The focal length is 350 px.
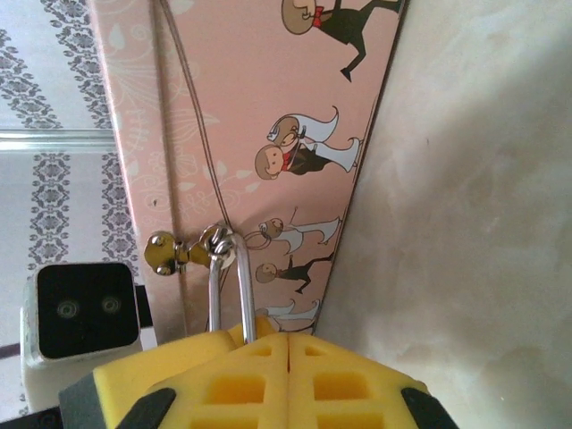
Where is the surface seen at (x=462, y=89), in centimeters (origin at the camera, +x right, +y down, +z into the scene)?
(4.5, -3.3, 8.9)

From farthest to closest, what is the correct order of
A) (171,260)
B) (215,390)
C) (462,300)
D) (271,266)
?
1. (271,266)
2. (171,260)
3. (462,300)
4. (215,390)

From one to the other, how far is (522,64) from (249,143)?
7.7cm

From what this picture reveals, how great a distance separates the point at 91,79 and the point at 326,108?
2.190ft

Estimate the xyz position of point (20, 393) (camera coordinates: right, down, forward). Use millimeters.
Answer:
(-478, 315, 626)

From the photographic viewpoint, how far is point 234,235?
0.433 ft

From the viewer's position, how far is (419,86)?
0.10 meters

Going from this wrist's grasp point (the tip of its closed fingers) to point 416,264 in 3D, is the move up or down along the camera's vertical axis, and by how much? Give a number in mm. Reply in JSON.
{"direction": "up", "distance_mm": 20}

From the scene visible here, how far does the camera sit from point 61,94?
2.147 feet

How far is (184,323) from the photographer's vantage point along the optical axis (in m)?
0.16

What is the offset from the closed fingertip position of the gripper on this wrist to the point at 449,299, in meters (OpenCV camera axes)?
(0.045, -0.012, 0.006)

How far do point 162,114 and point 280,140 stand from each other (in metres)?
0.04

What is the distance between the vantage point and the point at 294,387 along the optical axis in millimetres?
65

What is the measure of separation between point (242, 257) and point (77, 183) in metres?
0.79

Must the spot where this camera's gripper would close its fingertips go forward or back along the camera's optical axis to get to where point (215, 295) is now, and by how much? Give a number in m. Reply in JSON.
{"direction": "forward", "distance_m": 0.037}

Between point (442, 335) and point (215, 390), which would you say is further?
point (442, 335)

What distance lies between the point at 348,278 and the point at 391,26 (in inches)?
3.99

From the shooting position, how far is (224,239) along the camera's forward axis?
0.428ft

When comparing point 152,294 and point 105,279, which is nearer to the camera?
point 152,294

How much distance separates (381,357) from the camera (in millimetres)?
136

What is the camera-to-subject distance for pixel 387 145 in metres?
0.12

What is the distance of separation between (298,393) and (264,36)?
92 mm

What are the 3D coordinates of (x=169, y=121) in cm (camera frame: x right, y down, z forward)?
(-3.6, -3.0, 10.7)

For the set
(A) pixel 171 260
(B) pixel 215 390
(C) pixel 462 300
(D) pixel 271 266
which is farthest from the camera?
(D) pixel 271 266

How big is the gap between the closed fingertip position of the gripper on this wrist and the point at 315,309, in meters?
0.10

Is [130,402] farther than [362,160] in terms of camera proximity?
No

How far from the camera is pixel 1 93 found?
0.63m
